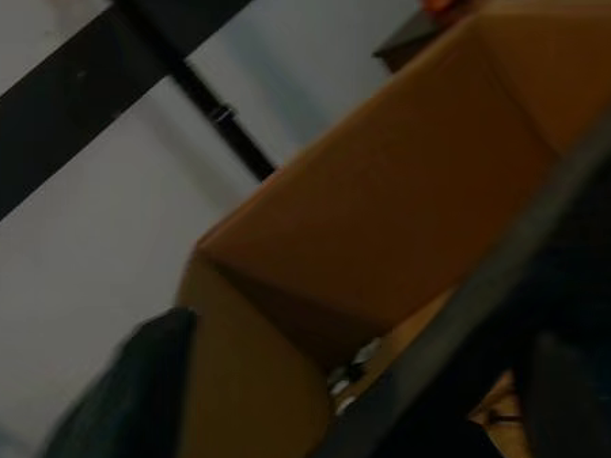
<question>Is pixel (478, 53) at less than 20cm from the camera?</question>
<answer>no</answer>
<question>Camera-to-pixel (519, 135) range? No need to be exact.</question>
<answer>about 40cm</answer>
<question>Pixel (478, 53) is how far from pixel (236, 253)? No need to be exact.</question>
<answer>about 23cm</answer>
